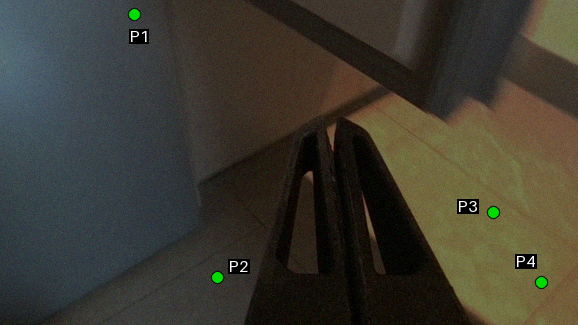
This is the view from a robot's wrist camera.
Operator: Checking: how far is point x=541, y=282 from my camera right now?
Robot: 1.15 m
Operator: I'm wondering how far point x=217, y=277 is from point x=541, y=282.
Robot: 0.80 m
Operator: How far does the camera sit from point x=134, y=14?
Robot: 0.75 m
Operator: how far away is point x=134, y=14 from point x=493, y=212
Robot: 1.06 m
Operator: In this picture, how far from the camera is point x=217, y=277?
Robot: 1.14 m
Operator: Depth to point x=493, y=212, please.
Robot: 1.29 m
